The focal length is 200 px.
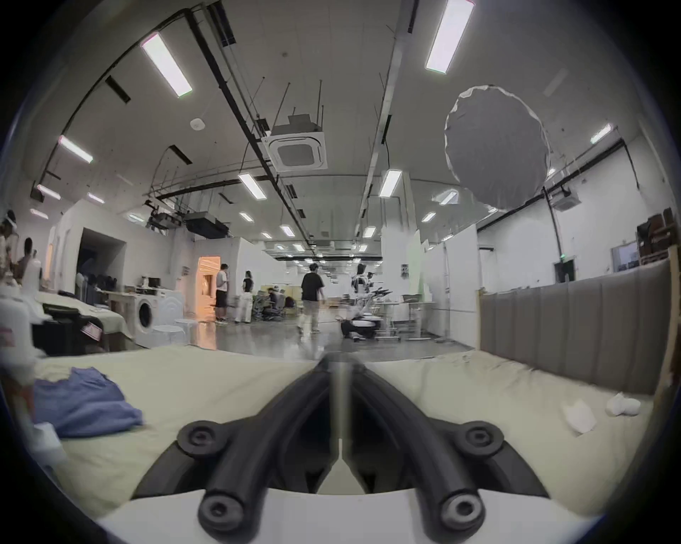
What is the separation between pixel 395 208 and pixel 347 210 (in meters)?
2.588

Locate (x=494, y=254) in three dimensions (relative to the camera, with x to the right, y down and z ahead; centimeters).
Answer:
(684.3, -77.9, 720.7)

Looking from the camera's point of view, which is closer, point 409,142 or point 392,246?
point 409,142

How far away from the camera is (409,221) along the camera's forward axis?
6540 mm

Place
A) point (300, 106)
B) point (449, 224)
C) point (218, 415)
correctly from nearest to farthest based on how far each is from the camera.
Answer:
point (218, 415), point (300, 106), point (449, 224)

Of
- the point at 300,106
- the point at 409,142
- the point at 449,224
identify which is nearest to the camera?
the point at 300,106

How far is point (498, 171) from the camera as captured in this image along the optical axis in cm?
93.2

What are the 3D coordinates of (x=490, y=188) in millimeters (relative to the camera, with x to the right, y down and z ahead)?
(1031, -575, 1053)

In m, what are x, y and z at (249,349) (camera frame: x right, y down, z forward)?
(-1.462, 1.244, 2.885)

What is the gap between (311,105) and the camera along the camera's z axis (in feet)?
12.567

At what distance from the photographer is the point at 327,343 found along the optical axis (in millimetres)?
3664

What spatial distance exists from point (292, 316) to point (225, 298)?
8.785ft

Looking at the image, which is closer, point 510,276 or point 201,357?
point 201,357

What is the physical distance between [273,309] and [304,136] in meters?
5.693

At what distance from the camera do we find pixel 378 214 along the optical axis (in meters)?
7.919

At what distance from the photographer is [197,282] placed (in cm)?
672.1

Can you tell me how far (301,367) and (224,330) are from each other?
4417 mm

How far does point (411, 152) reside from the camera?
542.3cm

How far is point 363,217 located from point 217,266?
20.735 feet

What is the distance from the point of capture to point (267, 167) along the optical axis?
4014 millimetres

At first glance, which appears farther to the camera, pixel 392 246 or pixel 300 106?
pixel 392 246

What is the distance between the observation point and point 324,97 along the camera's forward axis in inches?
140.73

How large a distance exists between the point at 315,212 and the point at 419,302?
688.8 centimetres
